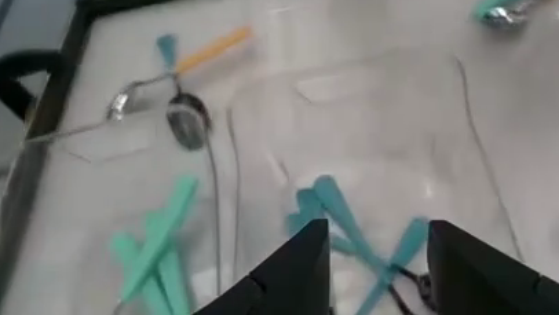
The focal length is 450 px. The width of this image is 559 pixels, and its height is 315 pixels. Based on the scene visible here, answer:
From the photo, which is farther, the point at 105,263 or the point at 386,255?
the point at 105,263

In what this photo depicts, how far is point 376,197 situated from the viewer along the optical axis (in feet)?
1.196

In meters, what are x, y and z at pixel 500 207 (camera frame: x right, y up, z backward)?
(0.172, -0.039, -0.328)

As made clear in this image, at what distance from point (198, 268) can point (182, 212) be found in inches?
1.99

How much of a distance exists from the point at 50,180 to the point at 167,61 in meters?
0.181

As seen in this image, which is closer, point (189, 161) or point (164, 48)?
point (189, 161)

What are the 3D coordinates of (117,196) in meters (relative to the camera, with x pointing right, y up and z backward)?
(-0.151, -0.037, -0.444)

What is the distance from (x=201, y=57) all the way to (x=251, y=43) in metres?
0.060

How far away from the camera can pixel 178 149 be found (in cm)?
46.0

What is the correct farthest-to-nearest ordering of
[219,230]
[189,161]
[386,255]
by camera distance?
[189,161]
[219,230]
[386,255]

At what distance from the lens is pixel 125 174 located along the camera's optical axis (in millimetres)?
458

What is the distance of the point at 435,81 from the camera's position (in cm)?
42.2

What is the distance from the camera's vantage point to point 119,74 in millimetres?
558

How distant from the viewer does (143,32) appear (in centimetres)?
59.9

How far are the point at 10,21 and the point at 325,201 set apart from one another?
2.724 meters

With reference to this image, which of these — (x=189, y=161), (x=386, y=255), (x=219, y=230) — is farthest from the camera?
(x=189, y=161)

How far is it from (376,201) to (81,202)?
28.2cm

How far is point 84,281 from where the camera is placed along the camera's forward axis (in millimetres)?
396

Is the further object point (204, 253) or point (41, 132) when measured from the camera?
point (41, 132)

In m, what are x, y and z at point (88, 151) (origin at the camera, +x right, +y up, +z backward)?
(-0.196, 0.006, -0.492)

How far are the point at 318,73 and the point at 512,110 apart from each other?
0.197 metres

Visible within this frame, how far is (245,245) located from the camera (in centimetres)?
37.0

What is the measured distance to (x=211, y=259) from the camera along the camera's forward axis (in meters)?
0.372
